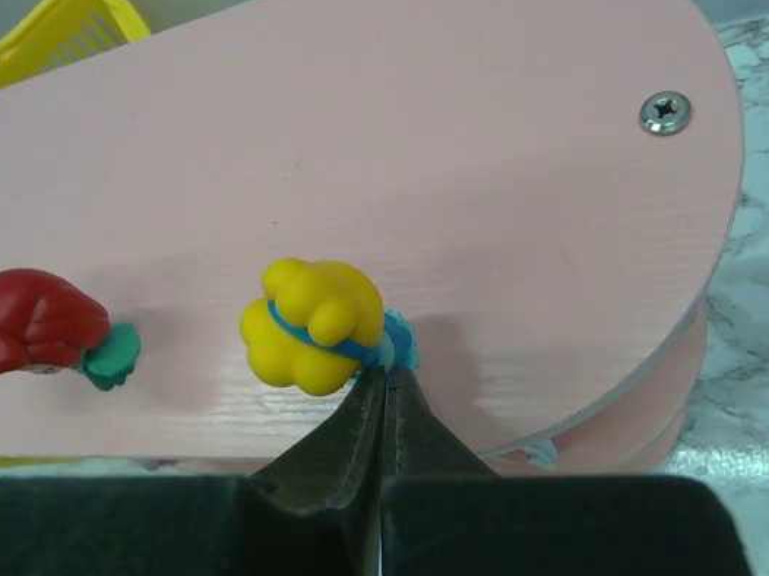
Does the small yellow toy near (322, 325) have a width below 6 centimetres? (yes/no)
yes
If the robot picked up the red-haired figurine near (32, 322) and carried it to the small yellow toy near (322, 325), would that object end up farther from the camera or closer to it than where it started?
closer
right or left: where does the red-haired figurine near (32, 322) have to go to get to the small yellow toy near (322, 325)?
right
